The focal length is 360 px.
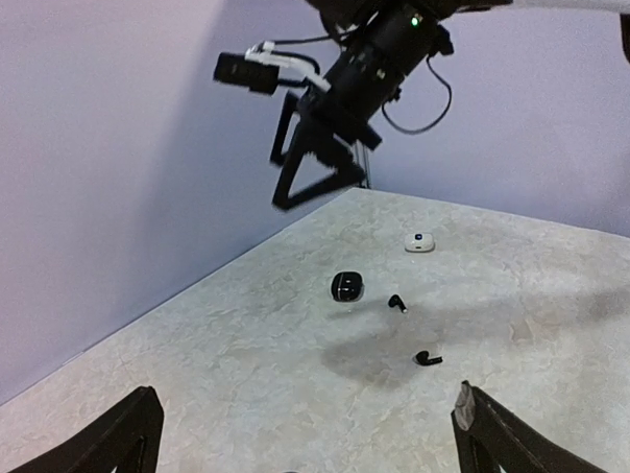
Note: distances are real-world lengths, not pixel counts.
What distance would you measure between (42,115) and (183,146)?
0.247m

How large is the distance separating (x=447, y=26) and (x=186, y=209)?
2.112 ft

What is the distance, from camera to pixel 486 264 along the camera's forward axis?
0.526 metres

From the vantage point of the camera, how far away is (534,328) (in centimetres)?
38.6

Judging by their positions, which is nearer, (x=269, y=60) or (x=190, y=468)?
(x=269, y=60)

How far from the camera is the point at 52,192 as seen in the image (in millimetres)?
419

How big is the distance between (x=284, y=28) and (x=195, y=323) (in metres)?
0.609

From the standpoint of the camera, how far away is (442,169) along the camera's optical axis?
2.618 ft

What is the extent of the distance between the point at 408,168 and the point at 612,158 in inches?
19.47

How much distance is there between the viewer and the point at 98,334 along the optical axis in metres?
0.509

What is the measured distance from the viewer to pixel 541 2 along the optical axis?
207mm

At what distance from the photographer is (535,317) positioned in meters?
0.401

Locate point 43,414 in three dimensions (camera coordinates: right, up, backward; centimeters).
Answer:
(-38.0, -25.3, -35.6)

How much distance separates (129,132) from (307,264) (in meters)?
0.372

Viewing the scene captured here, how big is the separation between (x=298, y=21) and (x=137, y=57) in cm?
38.6

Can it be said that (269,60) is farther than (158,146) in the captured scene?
No

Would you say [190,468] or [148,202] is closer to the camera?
[190,468]

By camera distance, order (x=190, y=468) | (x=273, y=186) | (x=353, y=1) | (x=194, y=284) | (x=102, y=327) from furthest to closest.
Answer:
(x=273, y=186)
(x=194, y=284)
(x=102, y=327)
(x=190, y=468)
(x=353, y=1)

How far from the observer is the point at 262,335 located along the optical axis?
1.548 ft

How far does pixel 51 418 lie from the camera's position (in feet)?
1.149

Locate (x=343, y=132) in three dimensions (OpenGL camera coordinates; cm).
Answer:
(2.2, 7.9, -26.0)

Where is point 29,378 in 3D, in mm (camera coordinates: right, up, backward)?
(-461, -234, -416)

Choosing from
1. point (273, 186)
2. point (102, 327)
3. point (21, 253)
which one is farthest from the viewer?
point (273, 186)
